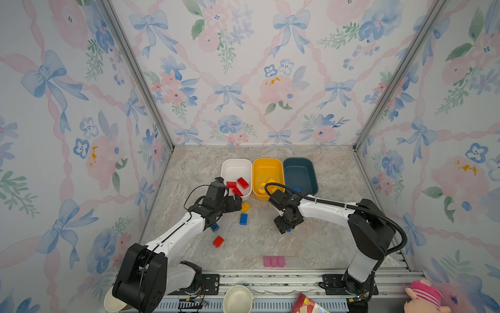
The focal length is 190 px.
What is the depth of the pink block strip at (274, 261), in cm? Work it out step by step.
Edge pixels: (263, 261), (285, 261)
True size ≈ 9.1 cm
Size in pixels = 285 − 263 = 22 px
Depth = focal length × true size / size in pixels = 190 × 9.1 / 22 = 78.6 cm
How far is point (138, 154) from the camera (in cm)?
93.4
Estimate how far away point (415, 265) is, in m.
0.824
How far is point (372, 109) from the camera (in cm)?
106.4
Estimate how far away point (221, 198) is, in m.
0.696
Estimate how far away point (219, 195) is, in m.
0.687
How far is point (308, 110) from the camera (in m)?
1.065
